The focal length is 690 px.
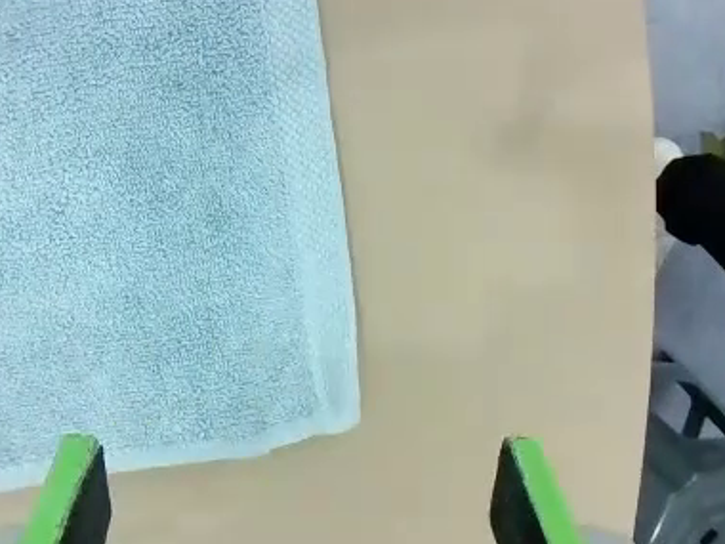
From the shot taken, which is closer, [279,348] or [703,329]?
[279,348]

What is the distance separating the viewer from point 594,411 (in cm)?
25.8

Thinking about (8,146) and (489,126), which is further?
(489,126)

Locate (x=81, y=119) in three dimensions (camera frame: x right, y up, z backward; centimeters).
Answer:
(-8.5, 4.6, -19.4)

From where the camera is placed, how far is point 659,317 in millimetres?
1305

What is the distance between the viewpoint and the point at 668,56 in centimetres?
117.0

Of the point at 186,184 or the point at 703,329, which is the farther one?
the point at 703,329

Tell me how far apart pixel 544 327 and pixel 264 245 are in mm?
105

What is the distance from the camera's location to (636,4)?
0.722ft

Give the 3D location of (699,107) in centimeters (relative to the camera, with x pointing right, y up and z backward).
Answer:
(65.8, 31.1, -120.8)

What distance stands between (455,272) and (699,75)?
1.205 m

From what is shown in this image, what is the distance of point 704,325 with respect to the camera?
52.63 inches

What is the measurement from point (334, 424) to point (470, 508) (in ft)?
0.226

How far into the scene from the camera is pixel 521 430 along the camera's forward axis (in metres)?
0.253

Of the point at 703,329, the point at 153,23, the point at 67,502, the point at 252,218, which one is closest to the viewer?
the point at 67,502

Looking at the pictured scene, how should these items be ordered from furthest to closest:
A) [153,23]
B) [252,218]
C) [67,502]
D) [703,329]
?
1. [703,329]
2. [252,218]
3. [153,23]
4. [67,502]

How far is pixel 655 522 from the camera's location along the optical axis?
906mm

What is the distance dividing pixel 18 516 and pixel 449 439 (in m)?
0.164

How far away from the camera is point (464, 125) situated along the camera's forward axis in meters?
0.219

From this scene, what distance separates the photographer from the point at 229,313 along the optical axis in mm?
219

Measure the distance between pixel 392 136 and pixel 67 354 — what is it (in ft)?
0.419

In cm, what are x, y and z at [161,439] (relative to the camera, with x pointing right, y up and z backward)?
(-6.9, -5.8, -22.6)
